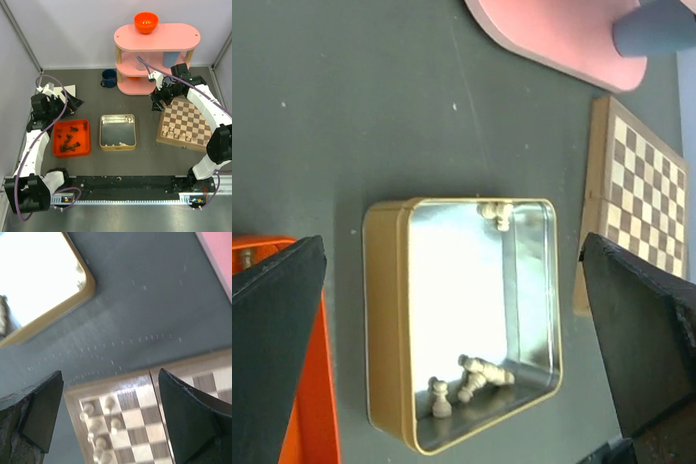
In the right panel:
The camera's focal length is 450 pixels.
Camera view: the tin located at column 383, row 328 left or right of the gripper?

Left.

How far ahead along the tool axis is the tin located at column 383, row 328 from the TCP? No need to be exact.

2 inches.

